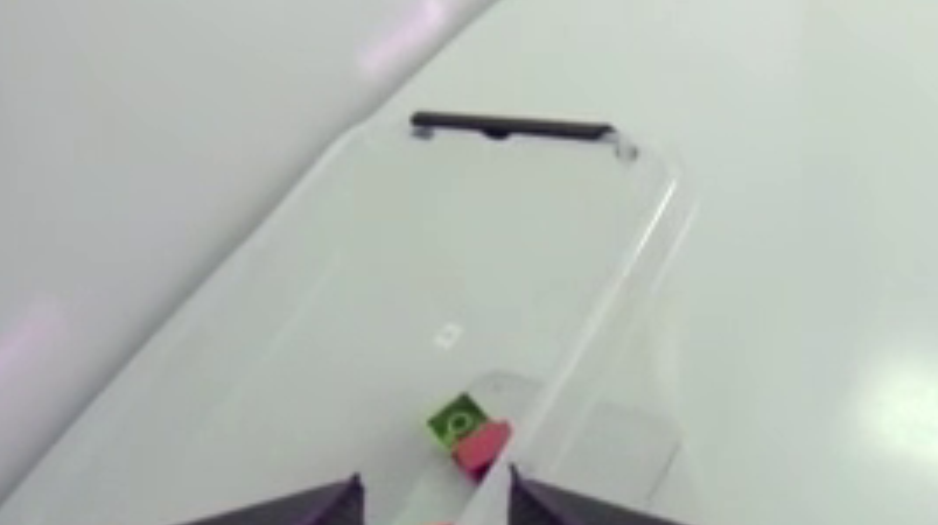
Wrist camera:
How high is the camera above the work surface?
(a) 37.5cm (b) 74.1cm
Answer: (a)
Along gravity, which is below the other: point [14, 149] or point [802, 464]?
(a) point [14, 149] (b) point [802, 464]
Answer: (b)
